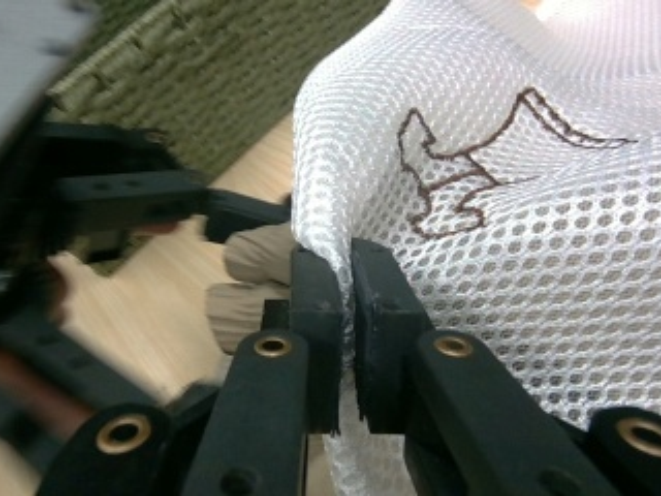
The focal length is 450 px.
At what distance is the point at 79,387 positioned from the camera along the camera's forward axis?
0.108 meters

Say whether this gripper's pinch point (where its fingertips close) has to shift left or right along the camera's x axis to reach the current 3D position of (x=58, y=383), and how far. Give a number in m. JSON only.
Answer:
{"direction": "left", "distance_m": 0.069}

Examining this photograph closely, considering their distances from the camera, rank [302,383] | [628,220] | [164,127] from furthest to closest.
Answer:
1. [164,127]
2. [628,220]
3. [302,383]

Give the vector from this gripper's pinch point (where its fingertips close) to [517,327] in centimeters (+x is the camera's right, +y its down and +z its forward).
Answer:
(4.7, 1.4, 0.5)

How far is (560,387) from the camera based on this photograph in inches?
4.71

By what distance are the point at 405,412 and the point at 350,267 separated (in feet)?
0.105

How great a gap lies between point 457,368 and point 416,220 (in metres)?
0.085

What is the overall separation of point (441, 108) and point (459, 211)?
42 mm

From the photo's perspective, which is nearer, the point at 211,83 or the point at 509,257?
the point at 509,257

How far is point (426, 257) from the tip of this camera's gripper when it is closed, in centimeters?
3.1

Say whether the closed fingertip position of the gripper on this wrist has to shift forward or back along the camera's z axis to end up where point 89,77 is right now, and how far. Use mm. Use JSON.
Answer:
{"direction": "forward", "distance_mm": 115}

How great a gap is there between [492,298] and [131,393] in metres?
0.096

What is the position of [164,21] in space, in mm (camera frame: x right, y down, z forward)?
(-92, -125, 240)

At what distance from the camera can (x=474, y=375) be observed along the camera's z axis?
0.213 feet

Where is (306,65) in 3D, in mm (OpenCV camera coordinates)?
(-18, -135, 331)

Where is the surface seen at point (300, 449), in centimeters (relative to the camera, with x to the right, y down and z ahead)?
(-0.4, 2.3, 5.1)

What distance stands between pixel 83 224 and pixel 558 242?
131 millimetres

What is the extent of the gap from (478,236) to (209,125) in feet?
0.757

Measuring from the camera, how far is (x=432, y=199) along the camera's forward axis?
0.507 ft

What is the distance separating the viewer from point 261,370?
0.210 ft

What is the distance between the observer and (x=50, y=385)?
10.8 cm

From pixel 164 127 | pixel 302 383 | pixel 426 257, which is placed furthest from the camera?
pixel 164 127

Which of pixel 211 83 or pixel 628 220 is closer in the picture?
pixel 628 220

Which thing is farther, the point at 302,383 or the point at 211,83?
the point at 211,83

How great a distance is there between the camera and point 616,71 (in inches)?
8.81

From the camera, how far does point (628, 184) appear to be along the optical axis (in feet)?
0.340

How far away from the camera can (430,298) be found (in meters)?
0.122
